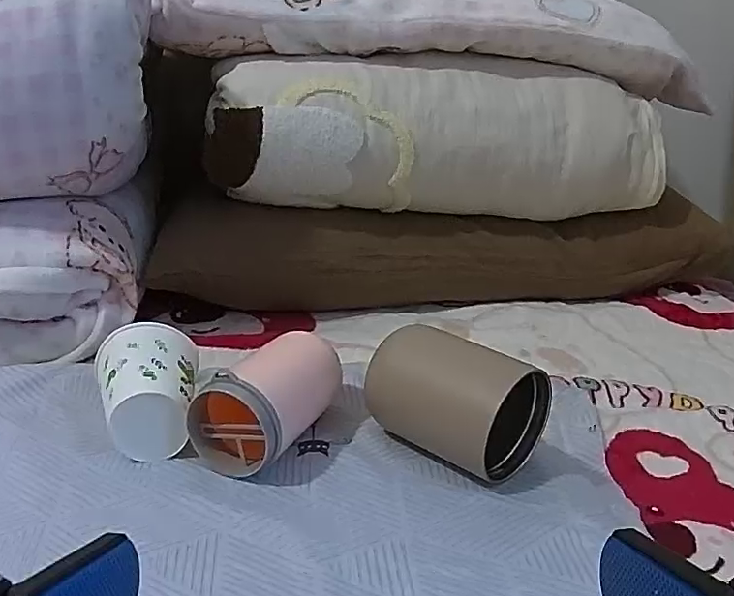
distance from camera to the spot at pixel (467, 290)	29.1 in
the tan cup z distance from camera	16.6 in
light blue mat pixel	(366, 576)
